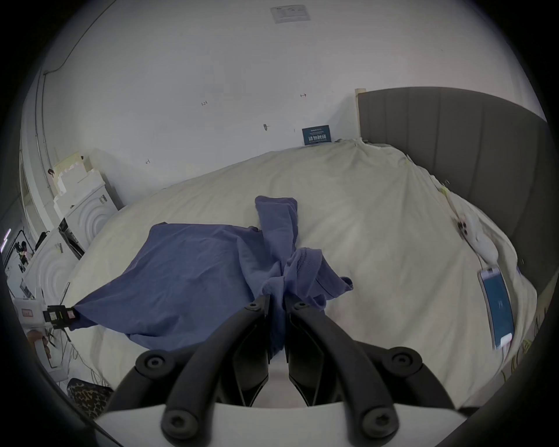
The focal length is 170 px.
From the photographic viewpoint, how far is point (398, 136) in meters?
0.481

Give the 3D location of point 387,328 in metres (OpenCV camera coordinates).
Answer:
(0.139, 0.135, 0.156)

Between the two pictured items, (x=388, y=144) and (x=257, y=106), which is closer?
(x=388, y=144)

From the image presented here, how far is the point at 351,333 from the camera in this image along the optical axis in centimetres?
17.0

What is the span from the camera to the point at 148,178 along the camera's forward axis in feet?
3.547

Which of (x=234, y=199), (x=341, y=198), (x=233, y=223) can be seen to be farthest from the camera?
(x=234, y=199)

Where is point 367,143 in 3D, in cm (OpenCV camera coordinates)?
(46.7, -43.3, 73.7)

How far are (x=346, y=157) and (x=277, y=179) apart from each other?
297 mm

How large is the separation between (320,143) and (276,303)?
3.461 feet

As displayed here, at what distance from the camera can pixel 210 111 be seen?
0.843 meters

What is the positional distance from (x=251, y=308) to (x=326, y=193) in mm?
388

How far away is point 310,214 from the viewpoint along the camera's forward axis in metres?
0.371

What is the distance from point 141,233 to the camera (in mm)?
523

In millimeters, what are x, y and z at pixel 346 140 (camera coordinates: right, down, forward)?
(388, -483, 835)

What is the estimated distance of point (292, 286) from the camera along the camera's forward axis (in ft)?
0.365

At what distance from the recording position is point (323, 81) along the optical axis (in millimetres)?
741

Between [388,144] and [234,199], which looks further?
[388,144]

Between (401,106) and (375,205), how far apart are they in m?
0.453

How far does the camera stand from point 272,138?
972 millimetres

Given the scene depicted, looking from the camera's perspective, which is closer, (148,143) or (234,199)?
(234,199)

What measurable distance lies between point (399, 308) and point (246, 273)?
22.0 cm

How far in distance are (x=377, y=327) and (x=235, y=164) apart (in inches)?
39.40

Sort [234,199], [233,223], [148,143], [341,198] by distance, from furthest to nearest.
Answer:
1. [148,143]
2. [234,199]
3. [233,223]
4. [341,198]
